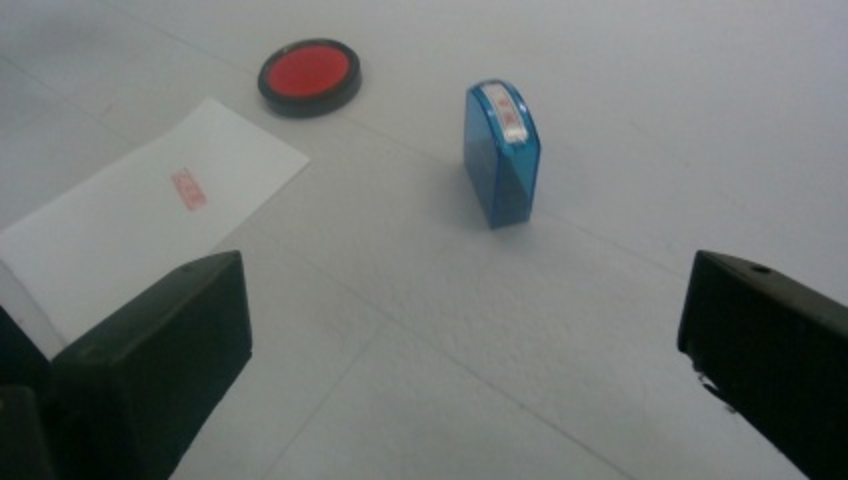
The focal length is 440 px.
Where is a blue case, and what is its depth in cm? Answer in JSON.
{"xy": [503, 139], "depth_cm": 18.3}
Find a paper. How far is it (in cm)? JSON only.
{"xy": [145, 217], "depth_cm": 24.6}
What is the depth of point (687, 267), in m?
0.20
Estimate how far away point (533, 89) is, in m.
0.28
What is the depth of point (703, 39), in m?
0.29
